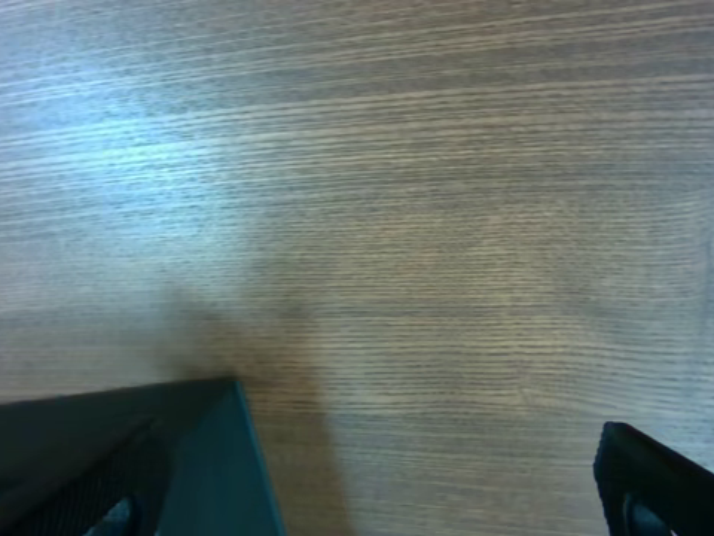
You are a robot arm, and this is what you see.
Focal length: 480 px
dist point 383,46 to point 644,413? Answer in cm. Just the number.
20.0

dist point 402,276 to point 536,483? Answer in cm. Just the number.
12.2

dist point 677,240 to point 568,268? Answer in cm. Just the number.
4.5

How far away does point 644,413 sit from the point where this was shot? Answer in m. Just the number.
0.213

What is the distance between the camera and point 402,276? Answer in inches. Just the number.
8.8

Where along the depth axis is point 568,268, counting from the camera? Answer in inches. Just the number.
8.1

